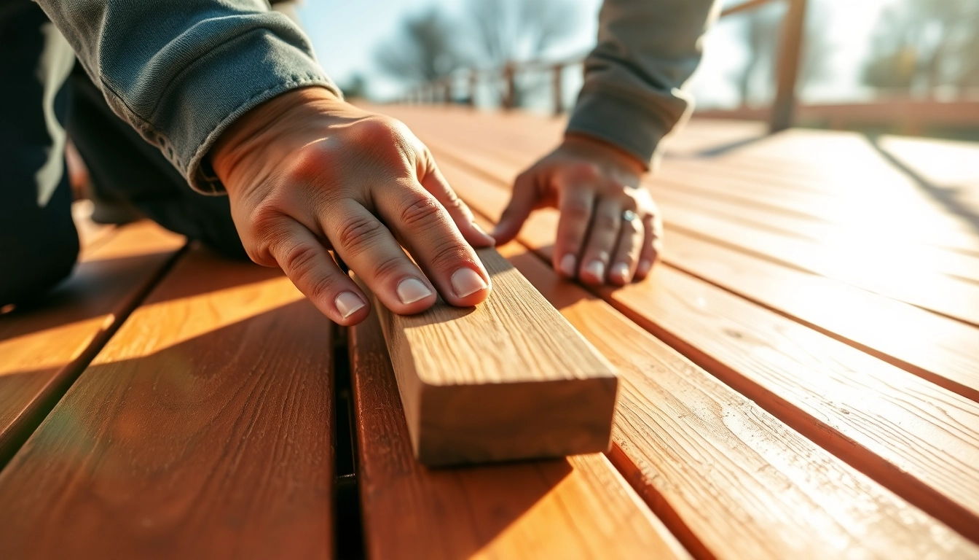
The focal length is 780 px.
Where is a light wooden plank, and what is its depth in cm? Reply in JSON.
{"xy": [500, 378], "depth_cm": 28.5}
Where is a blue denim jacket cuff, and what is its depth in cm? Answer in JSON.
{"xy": [226, 97], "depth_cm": 39.4}
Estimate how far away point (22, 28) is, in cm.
54.1
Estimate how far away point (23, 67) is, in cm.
54.4
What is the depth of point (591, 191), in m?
0.55
